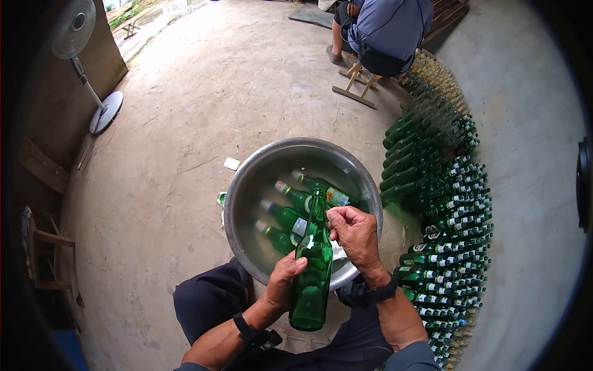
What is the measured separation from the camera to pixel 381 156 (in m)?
1.020

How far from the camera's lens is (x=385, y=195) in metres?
0.897

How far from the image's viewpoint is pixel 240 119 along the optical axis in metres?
0.916

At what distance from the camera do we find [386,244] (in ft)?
2.868

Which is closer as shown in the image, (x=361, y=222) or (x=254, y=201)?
(x=361, y=222)

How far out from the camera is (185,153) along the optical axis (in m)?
0.800

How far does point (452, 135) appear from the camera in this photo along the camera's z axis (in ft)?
3.316

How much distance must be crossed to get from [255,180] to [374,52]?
0.842m

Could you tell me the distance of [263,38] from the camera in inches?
47.47

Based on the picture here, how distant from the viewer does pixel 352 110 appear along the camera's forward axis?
1.086 metres

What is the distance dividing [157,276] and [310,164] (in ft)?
2.757

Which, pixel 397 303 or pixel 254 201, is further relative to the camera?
pixel 254 201

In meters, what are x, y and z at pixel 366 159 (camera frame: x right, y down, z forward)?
(0.352, -0.146, 0.995)

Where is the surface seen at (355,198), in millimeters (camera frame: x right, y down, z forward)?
(174, 39, 610)

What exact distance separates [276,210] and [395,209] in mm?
677

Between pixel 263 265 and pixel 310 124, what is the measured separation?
0.765 meters

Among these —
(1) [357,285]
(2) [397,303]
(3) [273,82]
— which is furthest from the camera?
(3) [273,82]

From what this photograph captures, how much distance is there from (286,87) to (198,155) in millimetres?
653

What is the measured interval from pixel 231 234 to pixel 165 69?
54.17 inches

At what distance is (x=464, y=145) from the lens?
1122mm

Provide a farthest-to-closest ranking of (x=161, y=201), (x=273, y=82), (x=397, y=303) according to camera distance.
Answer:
(x=273, y=82) > (x=161, y=201) > (x=397, y=303)

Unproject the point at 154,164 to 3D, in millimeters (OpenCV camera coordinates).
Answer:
(-756, -112, 745)

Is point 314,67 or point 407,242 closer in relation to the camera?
point 407,242
